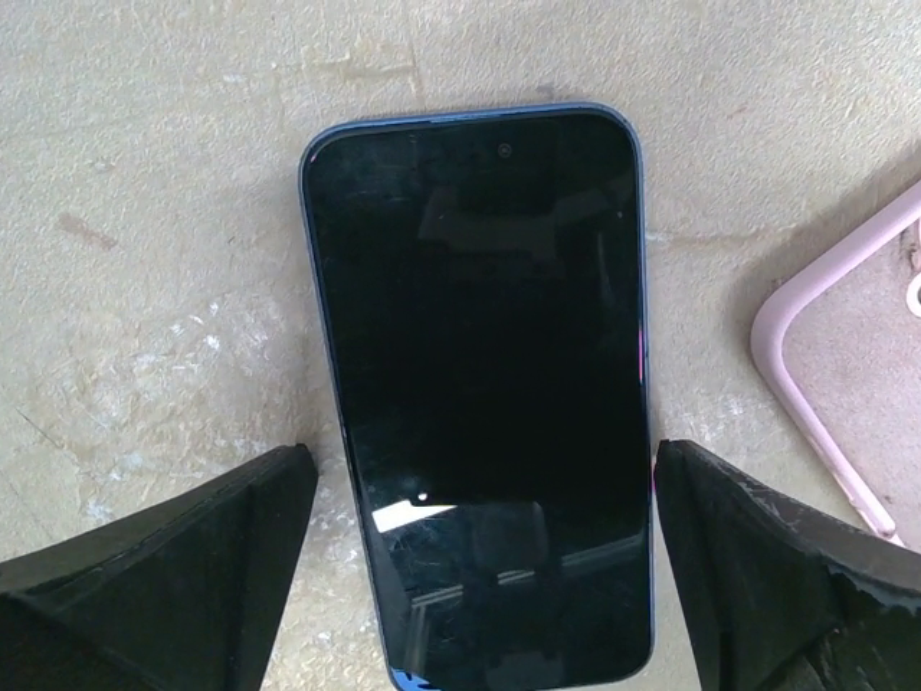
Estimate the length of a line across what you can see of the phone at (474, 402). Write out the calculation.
Physical span ≈ 7.1 cm
Edge pixels: (340, 414), (645, 389)
Span in the image = √((645 - 340)² + (414 - 389)²) = 306 px
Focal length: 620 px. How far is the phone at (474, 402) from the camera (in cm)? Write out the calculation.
Distance = focal length × physical span / span in the image = 620 × 7.1 / 306 = 14.4 cm
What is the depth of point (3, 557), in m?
0.15
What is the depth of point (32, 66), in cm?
12.4
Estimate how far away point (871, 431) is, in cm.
15.8
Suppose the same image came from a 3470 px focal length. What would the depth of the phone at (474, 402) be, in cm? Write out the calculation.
Distance = focal length × physical span / span in the image = 3470 × 7.1 / 306 = 80.5 cm
